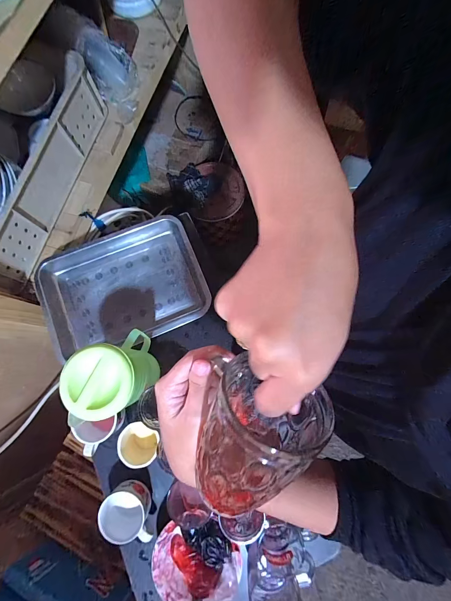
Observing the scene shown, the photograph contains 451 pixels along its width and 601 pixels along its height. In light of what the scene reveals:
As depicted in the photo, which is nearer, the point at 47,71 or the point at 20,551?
the point at 20,551

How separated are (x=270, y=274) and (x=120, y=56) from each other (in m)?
0.99

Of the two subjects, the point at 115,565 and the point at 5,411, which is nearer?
the point at 115,565

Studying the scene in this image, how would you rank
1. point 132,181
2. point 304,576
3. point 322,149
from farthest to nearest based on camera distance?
point 132,181 > point 304,576 > point 322,149

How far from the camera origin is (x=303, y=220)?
0.457 feet

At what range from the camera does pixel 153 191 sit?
1.29 meters

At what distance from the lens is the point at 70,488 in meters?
0.66

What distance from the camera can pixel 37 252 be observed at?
688mm

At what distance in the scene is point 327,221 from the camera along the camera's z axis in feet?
0.45

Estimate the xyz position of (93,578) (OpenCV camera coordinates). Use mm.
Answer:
(-291, 610, 596)

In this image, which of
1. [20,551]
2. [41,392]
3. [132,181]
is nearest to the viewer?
[20,551]

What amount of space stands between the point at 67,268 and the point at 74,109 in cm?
42.3

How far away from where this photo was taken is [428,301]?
0.19m

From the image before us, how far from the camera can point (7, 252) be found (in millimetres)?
623

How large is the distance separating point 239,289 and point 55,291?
0.61 m

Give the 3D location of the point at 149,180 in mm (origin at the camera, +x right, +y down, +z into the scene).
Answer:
(-365, -575, 1304)

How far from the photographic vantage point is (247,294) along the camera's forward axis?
14.9 centimetres

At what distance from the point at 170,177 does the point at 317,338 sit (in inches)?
52.61

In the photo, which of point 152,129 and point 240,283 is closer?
point 240,283

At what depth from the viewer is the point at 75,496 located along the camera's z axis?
2.137 feet

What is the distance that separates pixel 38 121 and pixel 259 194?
0.88 meters

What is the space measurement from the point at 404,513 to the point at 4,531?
0.84 metres

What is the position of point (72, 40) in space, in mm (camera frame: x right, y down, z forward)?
(-430, -732, 766)
